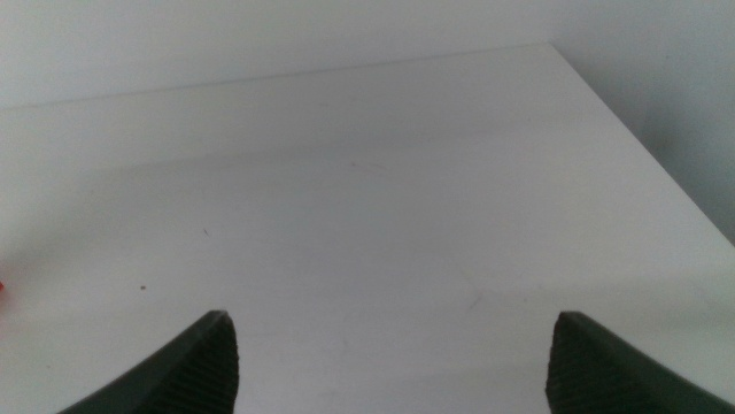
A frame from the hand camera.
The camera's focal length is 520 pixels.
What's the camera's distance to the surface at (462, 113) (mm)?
499 mm

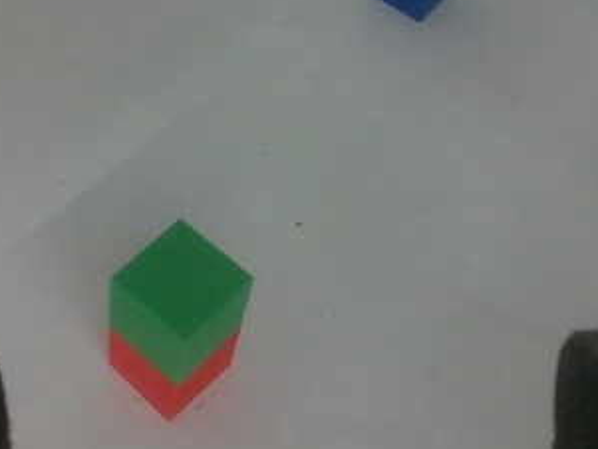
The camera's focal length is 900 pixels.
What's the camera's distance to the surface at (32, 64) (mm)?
671 mm

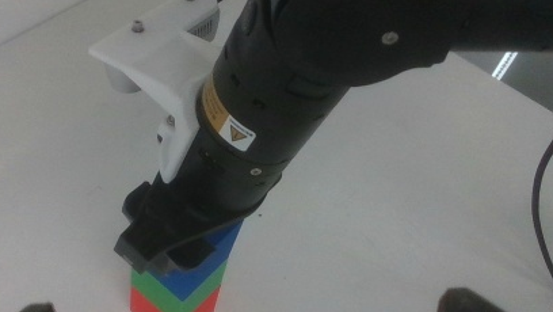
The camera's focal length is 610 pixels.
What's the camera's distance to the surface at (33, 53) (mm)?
687 mm

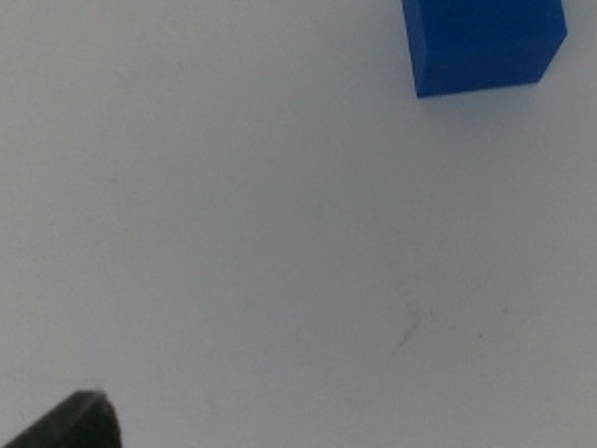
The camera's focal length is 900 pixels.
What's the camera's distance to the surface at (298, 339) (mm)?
342 mm

